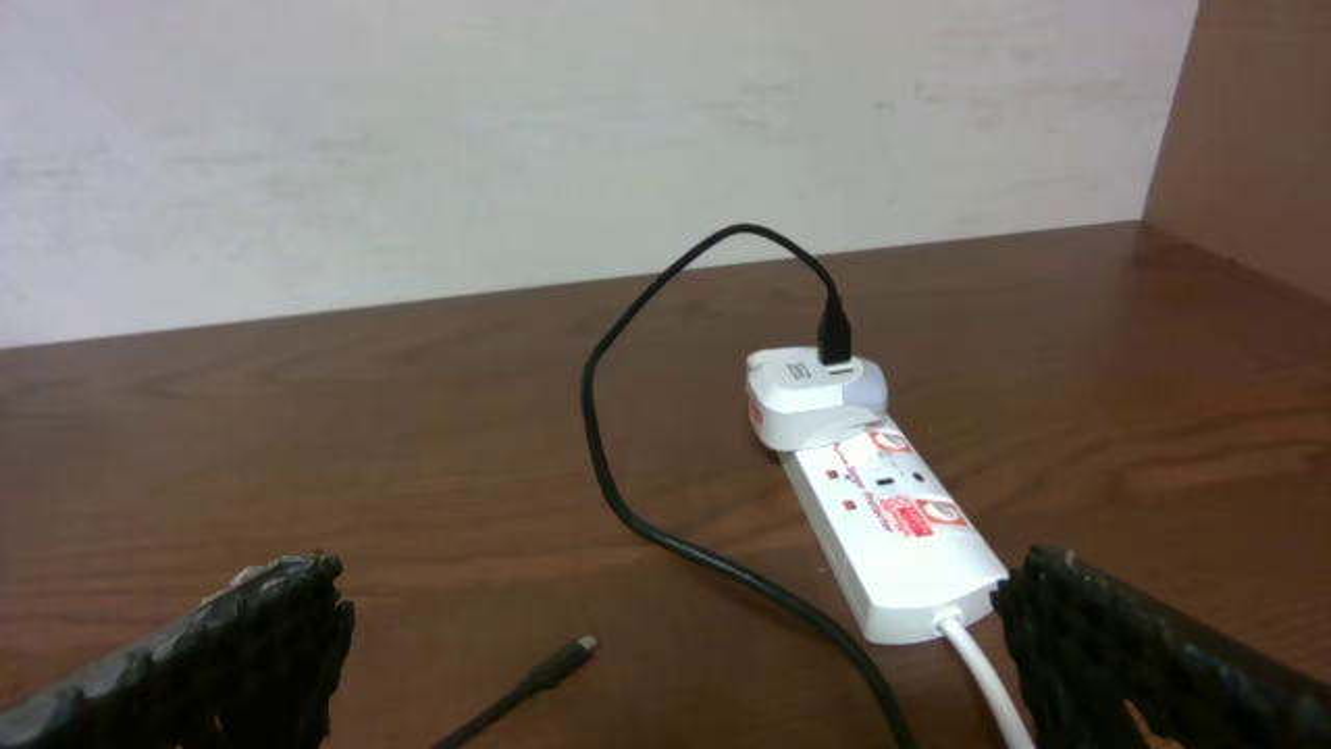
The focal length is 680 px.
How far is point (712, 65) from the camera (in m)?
0.541
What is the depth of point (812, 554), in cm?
31.7
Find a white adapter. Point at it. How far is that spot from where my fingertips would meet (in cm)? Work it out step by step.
Where the fingertips would meet: pixel (657, 618), depth: about 9.5 cm
White adapter: pixel (816, 402), depth: about 34.0 cm
Forward = object depth - fingertip depth = 34.0 - 9.5 = 24.5 cm
Right of the fingertips: about 7.9 cm
Down from the fingertips: about -1.9 cm
Straight-line distance = sqrt(forward^2 + right^2 + down^2) = sqrt(24.5^2 + 7.9^2 + (-1.9)^2) = 25.8 cm
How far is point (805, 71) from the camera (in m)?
0.553
